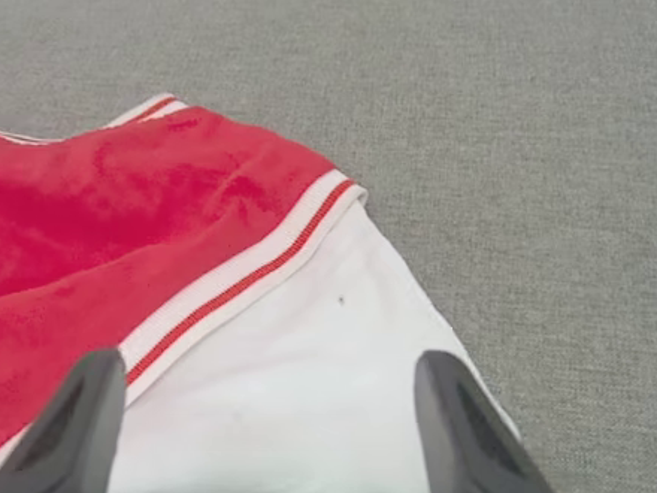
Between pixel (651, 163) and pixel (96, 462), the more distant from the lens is pixel (651, 163).
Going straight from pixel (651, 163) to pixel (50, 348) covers 21 centimetres.
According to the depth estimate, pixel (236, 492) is 18 centimetres from the camera.
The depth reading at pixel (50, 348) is 20 centimetres.
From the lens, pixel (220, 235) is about 23 centimetres away.
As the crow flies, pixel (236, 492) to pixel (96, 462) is 10 centimetres.
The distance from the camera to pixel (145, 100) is 30 centimetres.
